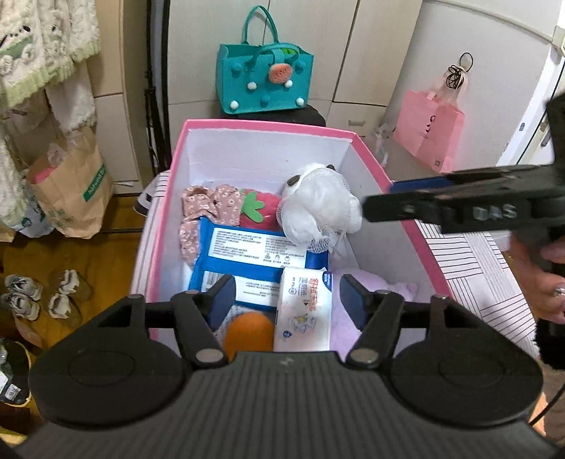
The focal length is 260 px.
In the real scene, the point at (188, 247) and the point at (466, 81) are separated by 42.4 inches, point to point.
From the lens, the point at (188, 247) is about 9.5 inches away.
From where the picture was taken, the point at (486, 123) is about 27.5 inches away.
The point at (466, 81) is at a depth of 28.6 inches.
The distance between the camera and the point at (447, 272) comes out to 12.8 inches.
Looking at the point at (289, 61) and the point at (313, 144), what sits nearer the lens is the point at (313, 144).
The depth at the point at (157, 160) is 45.7 inches.
The Euclidean distance from the point at (289, 61) to the point at (313, 144) measures 22.0 inches.
